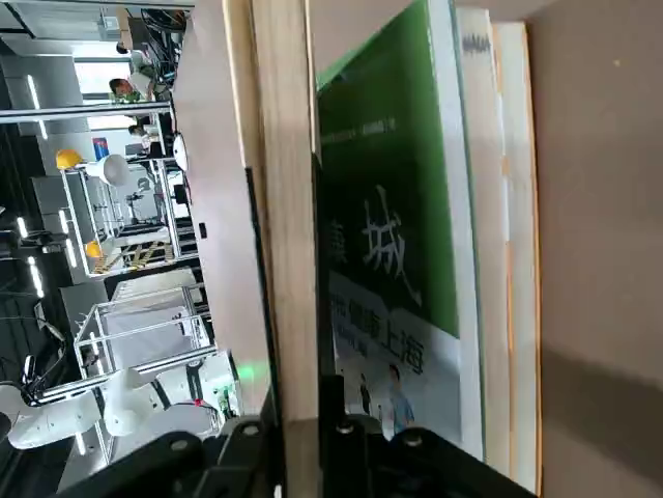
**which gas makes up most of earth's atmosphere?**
nitrogen

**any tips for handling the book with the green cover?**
grip gently, keep the cover from bending

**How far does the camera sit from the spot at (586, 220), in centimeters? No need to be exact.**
14 cm

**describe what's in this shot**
A wrist-camera view turned sideways shows a black gripper at some books, one with a green and white cover, with a white robot arm and a lab space in the background.

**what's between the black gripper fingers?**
the edge of a thick book

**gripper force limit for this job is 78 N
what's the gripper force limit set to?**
The gripper force limit is 78 N.

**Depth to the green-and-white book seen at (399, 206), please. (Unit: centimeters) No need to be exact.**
16 cm

